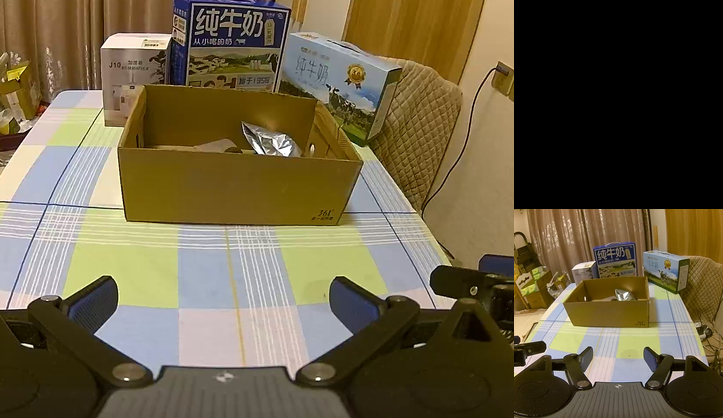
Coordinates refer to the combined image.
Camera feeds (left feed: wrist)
Measure how far the cardboard box at column 237, row 186 and the point at column 281, row 217 are from each other.
9.6cm
Tell me the distance between the camera and the point at column 295, row 119.
61.2cm
How far from the camera would you say the point at column 84, row 279 is?
36.2cm
Need depth of the cardboard box at column 237, row 186 from the camera.
43.5cm
The point at column 447, row 114 — depth?
93.9cm
what depth is the point at column 103, row 169 at
52.8cm
Can you tell if the point at column 231, row 193 is more than 20cm away from the camera? Write 1 for yes and 0 for no.
1
In this picture, how far from the camera is the point at column 459, row 159?
97.0cm
